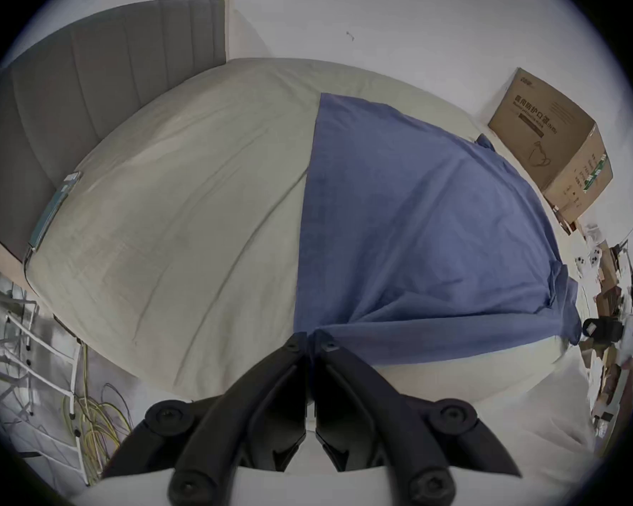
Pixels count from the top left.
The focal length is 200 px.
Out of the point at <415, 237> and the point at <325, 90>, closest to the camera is the point at <415, 237>.
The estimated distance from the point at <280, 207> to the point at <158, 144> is 24.4 cm.
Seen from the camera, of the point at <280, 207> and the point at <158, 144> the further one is the point at <158, 144>.
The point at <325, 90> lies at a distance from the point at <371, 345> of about 52.2 cm.
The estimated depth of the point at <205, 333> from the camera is 12.4 cm.
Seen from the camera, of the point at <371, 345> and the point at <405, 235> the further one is the point at <405, 235>.
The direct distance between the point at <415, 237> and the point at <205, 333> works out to 21.0 cm.
